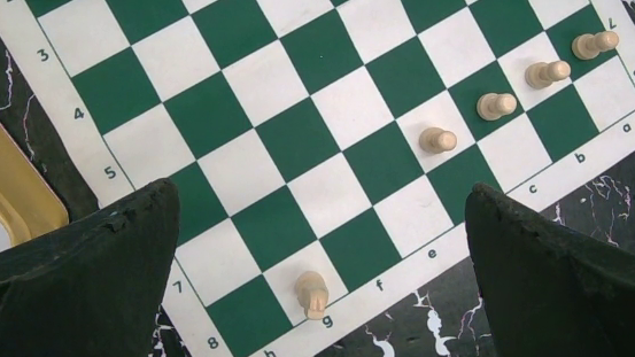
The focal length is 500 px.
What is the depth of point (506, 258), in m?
0.12
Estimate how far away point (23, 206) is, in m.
0.23
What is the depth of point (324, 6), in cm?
28.9
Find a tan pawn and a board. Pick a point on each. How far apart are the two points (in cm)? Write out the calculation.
Tan pawn: pixel (589, 45), depth ≈ 29.7 cm
Board: pixel (247, 56), depth ≈ 28.3 cm
Offset across the image ≈ 20.4 cm
Depth offset = 29.7 - 28.3 = 1.4 cm
Total distance = √(offset across the image² + depth offset²) = √(20.4² + 1.4²) = 20.4 cm
